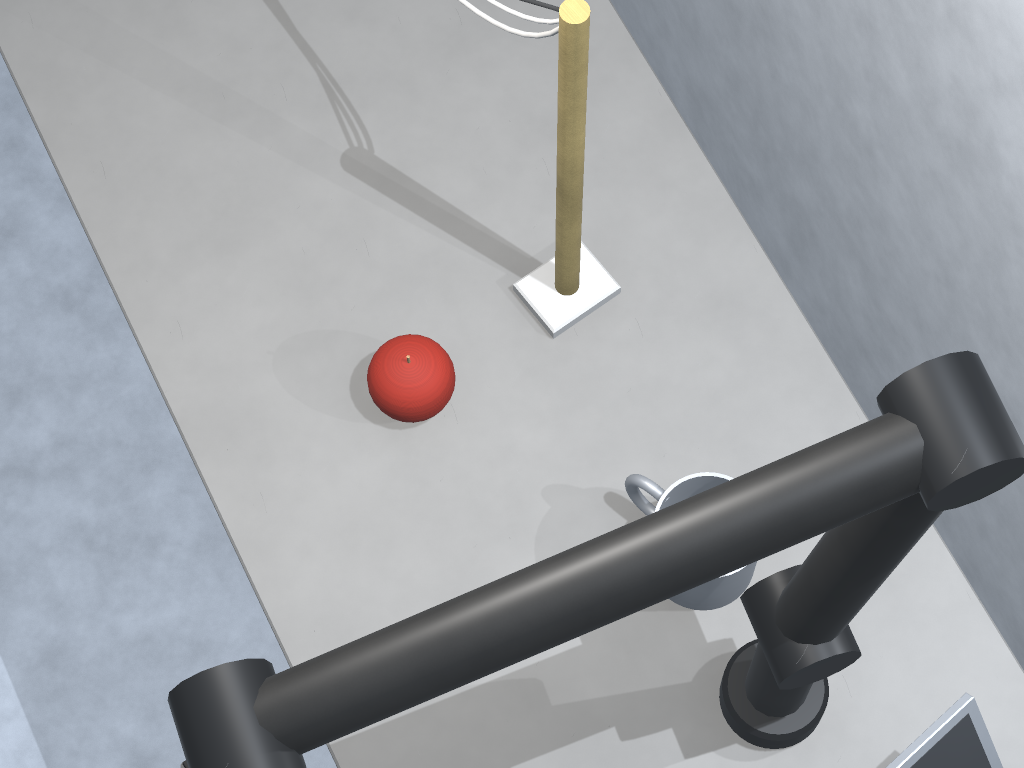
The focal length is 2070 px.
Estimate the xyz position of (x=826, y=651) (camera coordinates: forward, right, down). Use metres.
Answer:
(1.398, 0.212, 0.181)

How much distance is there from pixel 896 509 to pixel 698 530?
0.448 ft

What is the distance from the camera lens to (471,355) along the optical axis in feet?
5.70

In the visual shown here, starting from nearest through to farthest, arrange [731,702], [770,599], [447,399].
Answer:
[770,599] → [731,702] → [447,399]

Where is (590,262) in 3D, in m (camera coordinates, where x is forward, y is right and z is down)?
(1.753, 0.066, -0.103)

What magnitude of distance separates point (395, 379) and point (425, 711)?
26.4 cm

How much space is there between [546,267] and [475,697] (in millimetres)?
372

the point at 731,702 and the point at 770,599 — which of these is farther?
the point at 731,702

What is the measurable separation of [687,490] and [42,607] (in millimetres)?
1045

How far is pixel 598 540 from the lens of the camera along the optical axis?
1157 millimetres

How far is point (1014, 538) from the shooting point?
2.04 meters

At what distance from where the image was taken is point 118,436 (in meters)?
2.48

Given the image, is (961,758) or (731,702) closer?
(961,758)

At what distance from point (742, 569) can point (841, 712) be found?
0.15 meters

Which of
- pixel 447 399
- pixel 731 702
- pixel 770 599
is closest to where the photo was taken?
pixel 770 599

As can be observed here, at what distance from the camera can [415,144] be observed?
1.82 meters

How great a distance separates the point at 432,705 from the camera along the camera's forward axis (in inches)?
63.73

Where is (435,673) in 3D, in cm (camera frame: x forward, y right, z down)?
(114.8, -4.2, 16.1)

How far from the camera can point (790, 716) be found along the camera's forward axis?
1576 mm

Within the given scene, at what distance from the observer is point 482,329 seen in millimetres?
1746

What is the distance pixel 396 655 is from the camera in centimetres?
115.0

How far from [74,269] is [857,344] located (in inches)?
38.69
